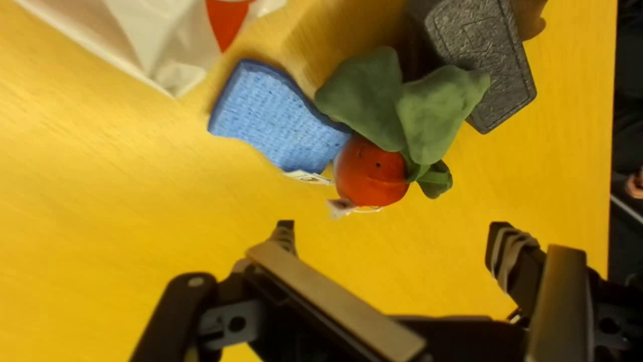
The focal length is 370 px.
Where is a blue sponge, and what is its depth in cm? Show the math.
Location: (282, 117)
Edge pixels: (222, 88), (339, 151)
Apparent size = sqrt((339 - 222)**2 + (151 - 88)**2) = 133 px
True size ~ 11.4 cm
Depth = focal length * true size / apparent size = 370 * 11.4 / 133 = 31.7 cm
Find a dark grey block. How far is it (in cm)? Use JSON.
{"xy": [485, 56], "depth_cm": 24.4}
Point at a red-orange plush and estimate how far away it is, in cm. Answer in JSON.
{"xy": [371, 175], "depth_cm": 29.6}
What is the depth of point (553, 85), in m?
0.37
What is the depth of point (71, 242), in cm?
33.8
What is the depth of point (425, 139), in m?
0.26
